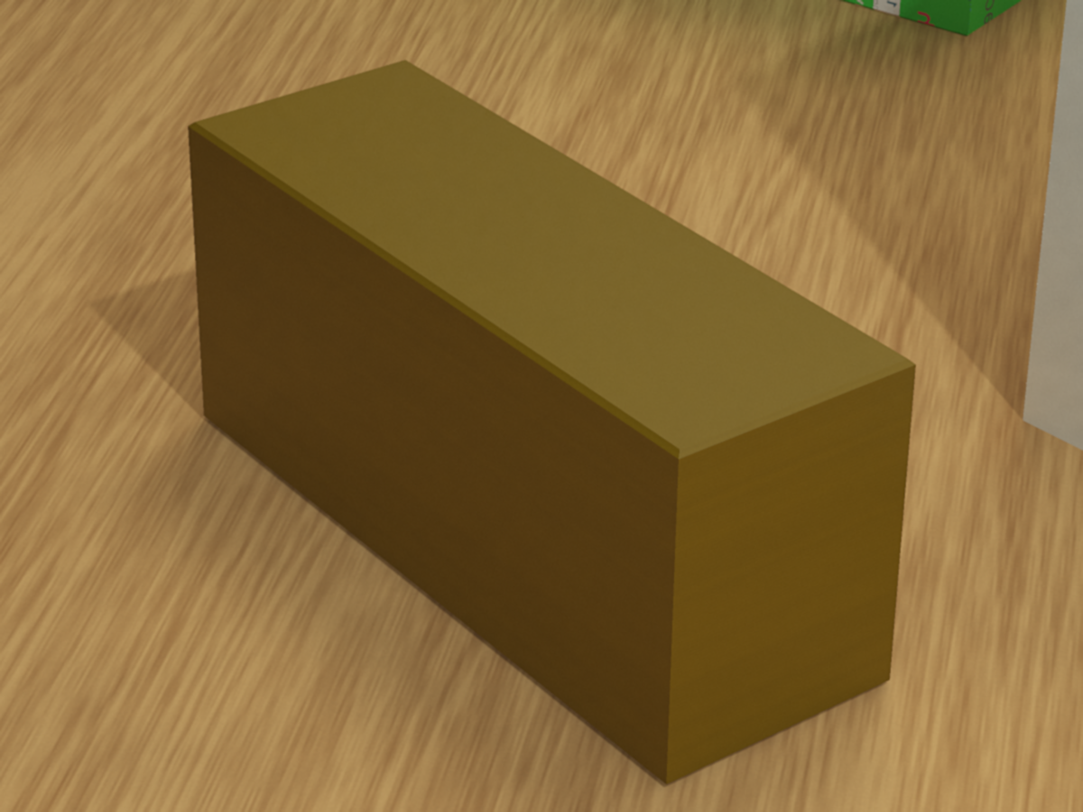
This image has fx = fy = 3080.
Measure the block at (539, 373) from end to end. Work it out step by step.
True size ≈ 15.2 cm
Opposite edges: (215, 115), (890, 654)
Size in the image = sqrt((890 - 215)^2 + (654 - 115)^2) = 864 px
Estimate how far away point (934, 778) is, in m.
0.48
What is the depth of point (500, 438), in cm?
48.5
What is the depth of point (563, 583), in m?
0.48
